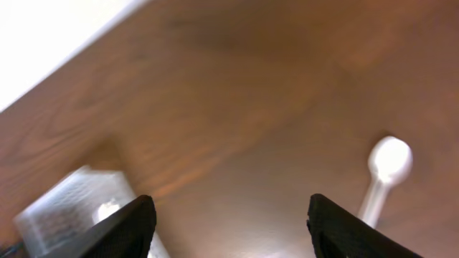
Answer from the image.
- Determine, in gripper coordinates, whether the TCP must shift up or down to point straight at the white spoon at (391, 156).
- down
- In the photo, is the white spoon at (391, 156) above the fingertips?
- yes
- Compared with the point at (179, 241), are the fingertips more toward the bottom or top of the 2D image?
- top
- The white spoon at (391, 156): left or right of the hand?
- right
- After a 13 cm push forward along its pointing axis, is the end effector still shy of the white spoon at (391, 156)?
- yes
